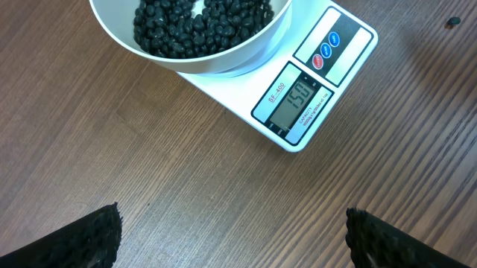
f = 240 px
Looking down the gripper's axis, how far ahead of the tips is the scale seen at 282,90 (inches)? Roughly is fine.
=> Roughly 6 inches
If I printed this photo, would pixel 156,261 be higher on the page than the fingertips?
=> No
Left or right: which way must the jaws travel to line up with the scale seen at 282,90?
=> Right
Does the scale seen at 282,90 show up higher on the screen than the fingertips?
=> Yes
